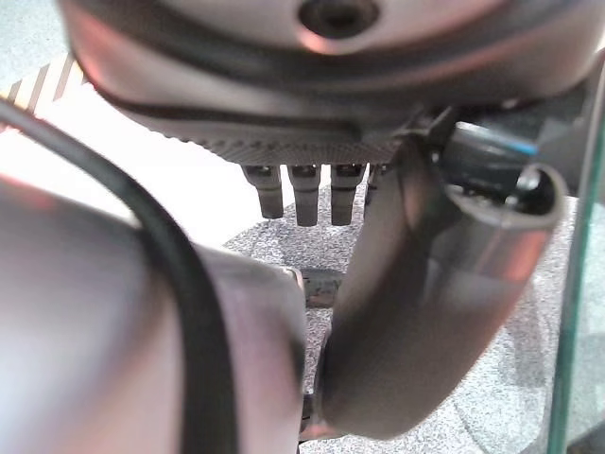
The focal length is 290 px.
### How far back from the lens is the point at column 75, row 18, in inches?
It's roughly 1.8 in from the lens.

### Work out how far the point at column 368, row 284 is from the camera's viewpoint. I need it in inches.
The camera is 2.8 in from the point at column 368, row 284.

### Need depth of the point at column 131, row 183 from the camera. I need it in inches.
3.0 in, roughly.

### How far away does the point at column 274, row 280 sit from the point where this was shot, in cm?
About 12.4 cm.

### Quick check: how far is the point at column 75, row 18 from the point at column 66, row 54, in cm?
The distance is about 77.0 cm.

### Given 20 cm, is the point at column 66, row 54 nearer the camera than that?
No.

